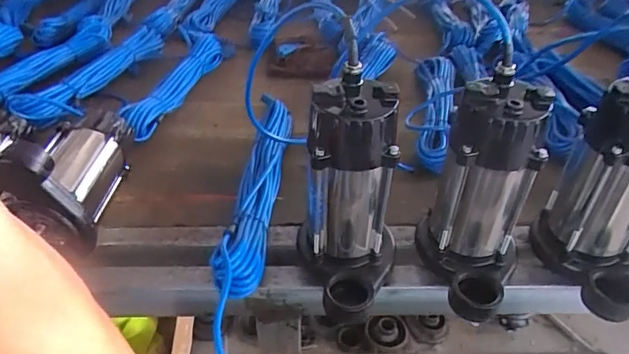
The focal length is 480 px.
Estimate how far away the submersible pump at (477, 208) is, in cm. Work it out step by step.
Edges: (530, 84), (453, 312)
Physical size ≈ 26.3 cm
Size in the image = √((530 - 453)² + (312 - 84)²) = 241 px
Distance = focal length × physical size / size in the image = 480 × 26.3 / 241 = 52.4 cm
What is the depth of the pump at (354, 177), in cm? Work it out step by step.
Edges: (359, 63), (348, 323)
Physical size ≈ 28.4 cm
Size in the image = √((359 - 348)² + (323 - 63)²) = 260 px
Distance = focal length × physical size / size in the image = 480 × 28.4 / 260 = 52.4 cm
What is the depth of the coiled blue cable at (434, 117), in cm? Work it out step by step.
Edges: (434, 56), (434, 173)
Physical size ≈ 21.0 cm
Size in the image = 173 - 56 = 117 px
Distance = focal length × physical size / size in the image = 480 × 21.0 / 117 = 86.2 cm
